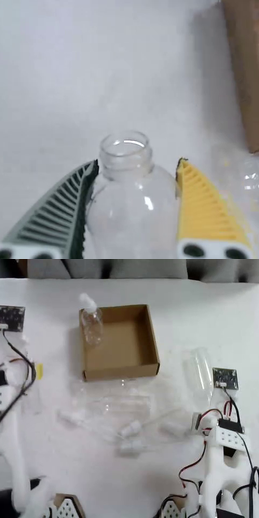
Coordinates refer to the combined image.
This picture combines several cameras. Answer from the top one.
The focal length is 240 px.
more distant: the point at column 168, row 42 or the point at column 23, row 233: The point at column 168, row 42.
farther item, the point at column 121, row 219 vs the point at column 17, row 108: The point at column 17, row 108.
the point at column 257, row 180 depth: 202 mm.
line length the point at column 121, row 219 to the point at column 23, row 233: 38 mm.
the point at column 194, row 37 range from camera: 226 mm.
